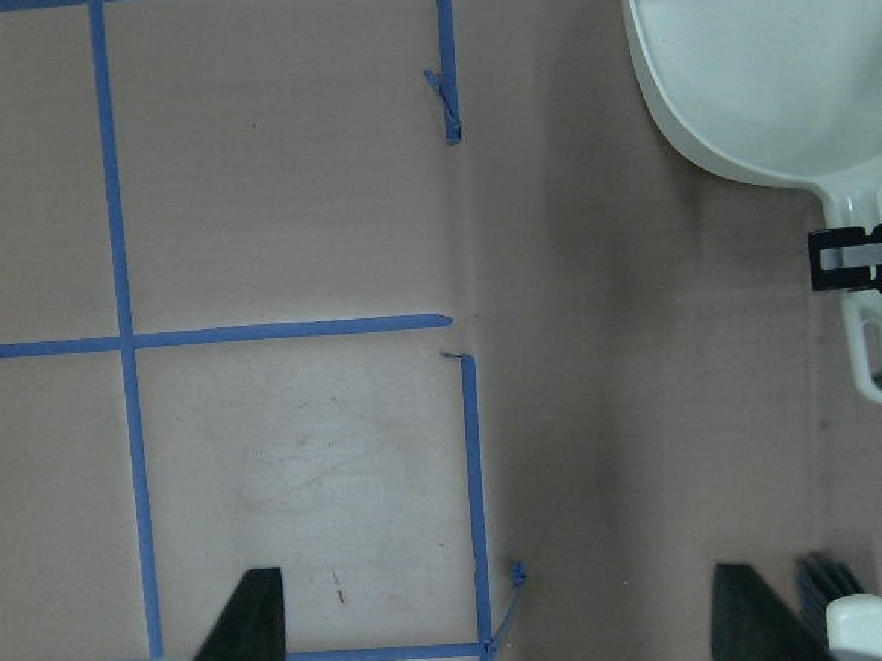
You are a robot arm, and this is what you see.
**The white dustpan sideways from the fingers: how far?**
Right: 213mm

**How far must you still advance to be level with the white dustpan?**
~343mm

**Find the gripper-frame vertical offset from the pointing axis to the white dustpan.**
Up: 192mm

